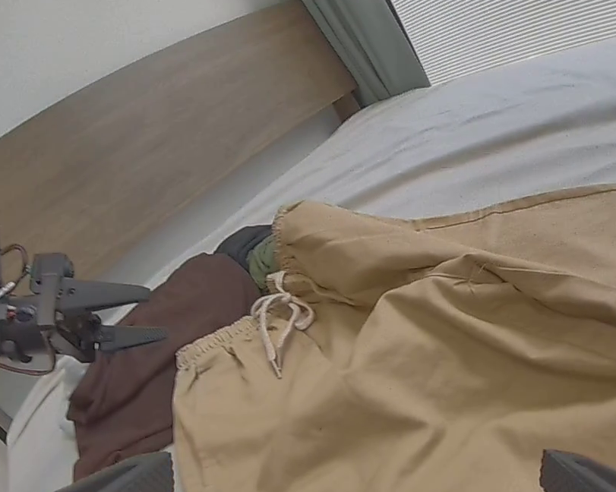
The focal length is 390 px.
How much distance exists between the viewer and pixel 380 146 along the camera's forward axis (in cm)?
84.6

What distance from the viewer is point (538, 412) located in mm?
185

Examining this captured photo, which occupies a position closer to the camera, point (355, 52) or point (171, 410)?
point (171, 410)

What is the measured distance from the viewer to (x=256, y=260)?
54.7cm

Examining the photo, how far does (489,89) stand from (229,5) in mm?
893

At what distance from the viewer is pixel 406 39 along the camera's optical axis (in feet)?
3.866

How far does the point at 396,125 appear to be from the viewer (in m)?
0.933

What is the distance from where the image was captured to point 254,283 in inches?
20.83

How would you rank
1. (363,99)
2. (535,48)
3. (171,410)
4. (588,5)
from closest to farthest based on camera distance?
1. (171,410)
2. (588,5)
3. (535,48)
4. (363,99)

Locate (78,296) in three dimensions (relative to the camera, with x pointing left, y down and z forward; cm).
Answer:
(18.5, 3.9, 29.6)

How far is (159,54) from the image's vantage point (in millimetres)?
1001

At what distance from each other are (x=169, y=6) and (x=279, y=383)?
1186 millimetres

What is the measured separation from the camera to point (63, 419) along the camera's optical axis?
0.500 meters

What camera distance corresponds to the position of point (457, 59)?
3.803ft

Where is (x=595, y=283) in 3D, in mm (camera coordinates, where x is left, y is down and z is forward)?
(-152, 19, 176)

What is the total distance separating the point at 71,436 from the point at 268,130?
0.941m

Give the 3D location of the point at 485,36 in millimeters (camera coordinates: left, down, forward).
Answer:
(-529, -651, 1053)

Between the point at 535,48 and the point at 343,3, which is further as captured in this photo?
the point at 343,3

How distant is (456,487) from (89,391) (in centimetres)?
44.4

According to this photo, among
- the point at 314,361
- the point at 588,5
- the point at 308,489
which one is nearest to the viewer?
the point at 308,489

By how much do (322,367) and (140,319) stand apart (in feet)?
1.062

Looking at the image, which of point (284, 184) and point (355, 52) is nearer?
point (284, 184)

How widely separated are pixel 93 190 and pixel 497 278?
0.923 meters
